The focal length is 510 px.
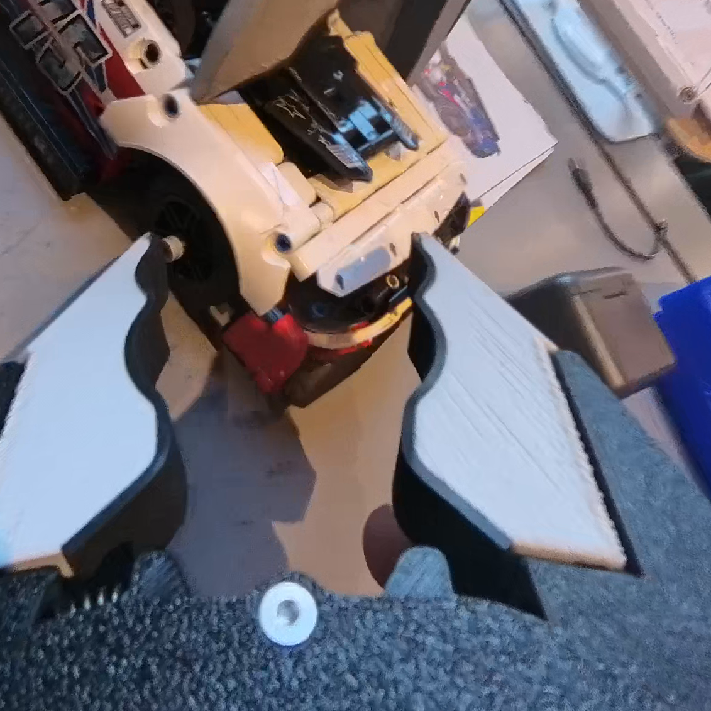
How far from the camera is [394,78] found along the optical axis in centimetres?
18.9

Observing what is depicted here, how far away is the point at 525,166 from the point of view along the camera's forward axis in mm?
357

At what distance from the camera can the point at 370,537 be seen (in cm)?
18.5

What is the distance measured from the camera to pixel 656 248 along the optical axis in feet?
1.49

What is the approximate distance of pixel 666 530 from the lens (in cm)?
7.3

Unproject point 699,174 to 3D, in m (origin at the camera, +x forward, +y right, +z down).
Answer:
(1.975, 1.238, -0.685)

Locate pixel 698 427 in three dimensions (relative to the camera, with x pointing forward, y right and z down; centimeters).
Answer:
(34.7, 20.3, 3.9)

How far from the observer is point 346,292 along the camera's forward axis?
0.14 m

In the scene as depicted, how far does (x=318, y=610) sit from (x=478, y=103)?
36.2cm

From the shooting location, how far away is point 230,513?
6.15 inches

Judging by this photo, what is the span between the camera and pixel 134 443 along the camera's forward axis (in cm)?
7.3

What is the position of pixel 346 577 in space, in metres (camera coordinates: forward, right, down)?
(0.175, -0.006, 0.070)

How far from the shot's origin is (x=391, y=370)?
217 millimetres

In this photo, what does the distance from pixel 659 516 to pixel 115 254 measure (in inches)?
6.00
